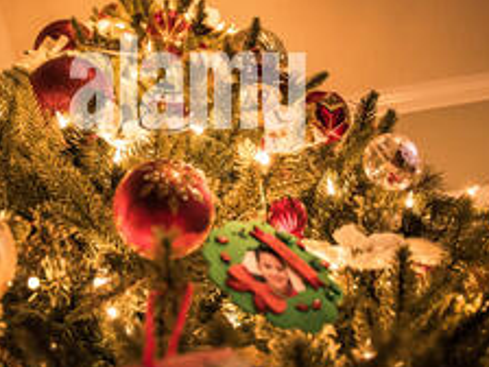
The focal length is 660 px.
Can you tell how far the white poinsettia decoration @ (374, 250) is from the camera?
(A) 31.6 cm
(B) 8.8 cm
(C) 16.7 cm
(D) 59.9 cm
D
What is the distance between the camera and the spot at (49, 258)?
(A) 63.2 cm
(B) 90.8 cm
A
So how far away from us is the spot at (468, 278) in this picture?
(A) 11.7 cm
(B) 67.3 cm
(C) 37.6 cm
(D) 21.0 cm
B
